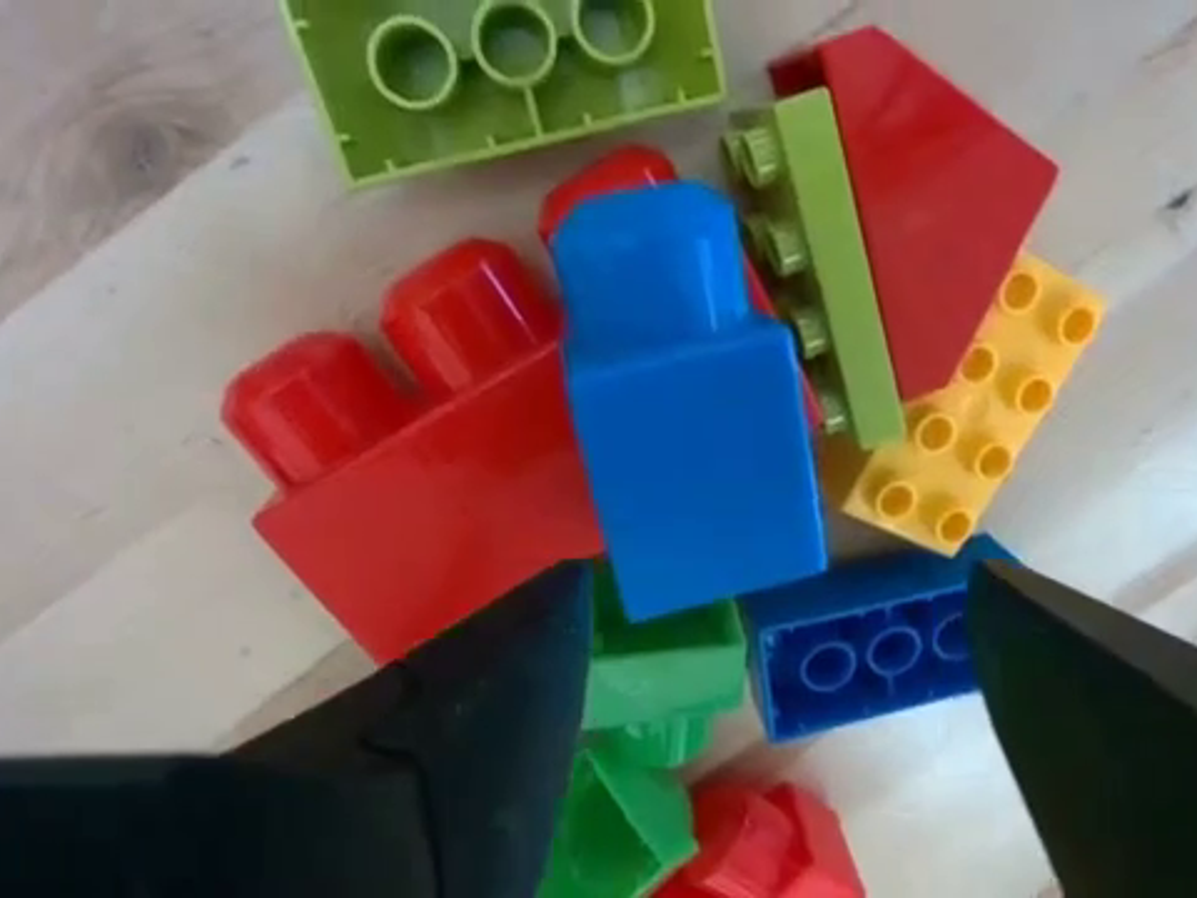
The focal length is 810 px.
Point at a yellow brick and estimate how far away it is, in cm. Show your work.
Location: (916, 487)
Edge pixels: (873, 524), (1041, 262)
Size in pixels = √((1041 - 873)² + (524 - 262)²) = 311 px
Actual size ≈ 6.3 cm
Depth = focal length × actual size / size in pixels = 810 × 6.3 / 311 = 16.4 cm
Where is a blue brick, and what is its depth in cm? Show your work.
Location: (854, 632)
Edge pixels: (865, 563), (904, 707)
Size in pixels = √((904 - 865)² + (707 - 563)²) = 149 px
Actual size ≈ 3.6 cm
Depth = focal length × actual size / size in pixels = 810 × 3.6 / 149 = 19.6 cm
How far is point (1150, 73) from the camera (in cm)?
17.0
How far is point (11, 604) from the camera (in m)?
0.161
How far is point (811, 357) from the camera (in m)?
0.156
